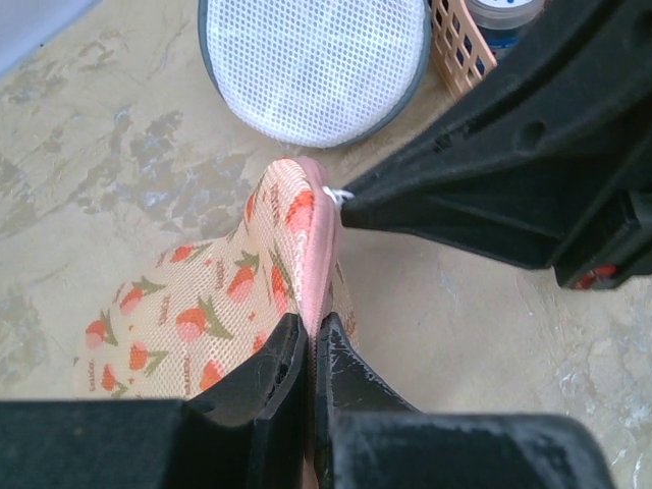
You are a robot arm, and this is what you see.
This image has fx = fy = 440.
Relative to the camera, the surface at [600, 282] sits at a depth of 14.3 cm.
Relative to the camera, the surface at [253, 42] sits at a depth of 31.7 cm.
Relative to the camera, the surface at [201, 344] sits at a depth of 22.6 cm.
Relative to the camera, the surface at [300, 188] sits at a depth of 16.4 cm.
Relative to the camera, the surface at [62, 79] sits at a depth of 45.6 cm.
